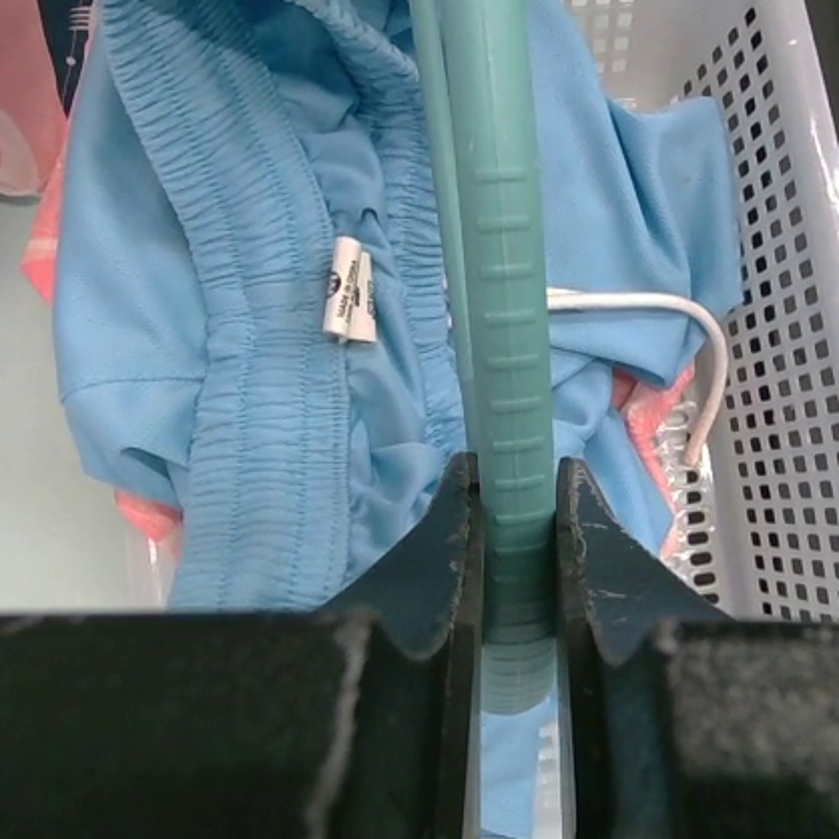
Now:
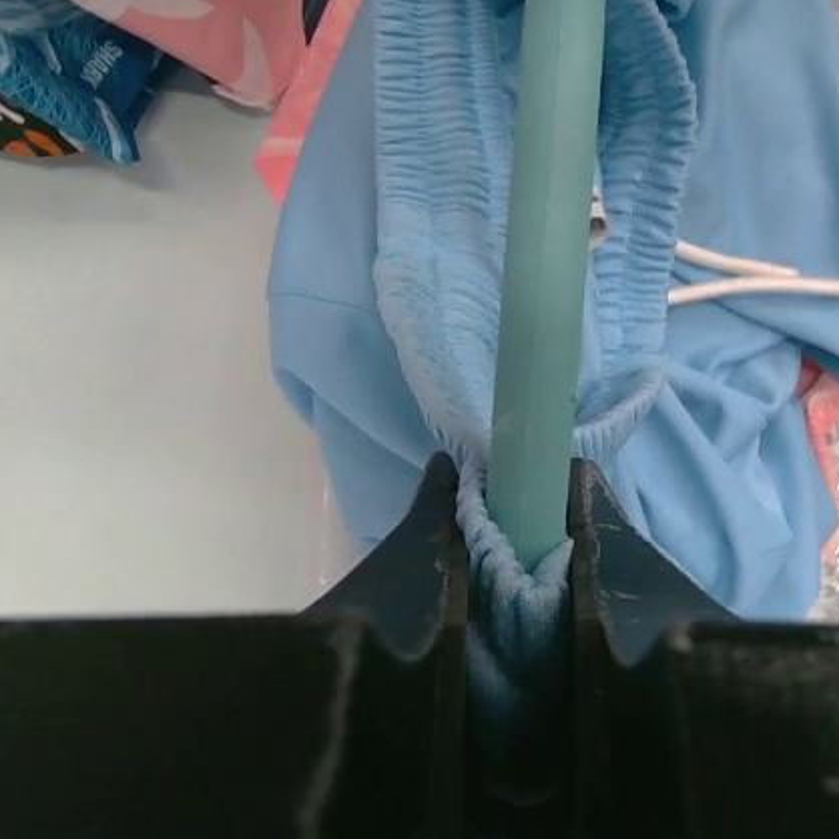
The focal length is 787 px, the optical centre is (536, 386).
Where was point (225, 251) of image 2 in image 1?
[17, 352]
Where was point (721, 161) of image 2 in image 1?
hidden
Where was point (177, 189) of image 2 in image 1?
out of view
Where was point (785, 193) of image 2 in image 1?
[571, 222]
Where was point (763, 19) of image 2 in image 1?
hidden
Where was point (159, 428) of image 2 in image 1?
out of view
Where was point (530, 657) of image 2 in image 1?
moved
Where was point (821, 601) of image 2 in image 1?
hidden
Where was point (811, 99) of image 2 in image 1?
[580, 130]
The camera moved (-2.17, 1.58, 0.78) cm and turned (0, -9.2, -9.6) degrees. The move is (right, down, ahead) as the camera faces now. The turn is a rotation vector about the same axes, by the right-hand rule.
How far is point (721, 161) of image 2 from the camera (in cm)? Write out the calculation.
Match in image 1: hidden, so can't triangulate
Depth ≈ 29.8 cm
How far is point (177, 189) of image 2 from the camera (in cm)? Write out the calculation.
Match in image 1: out of view, so can't triangulate
Depth ≈ 40.9 cm
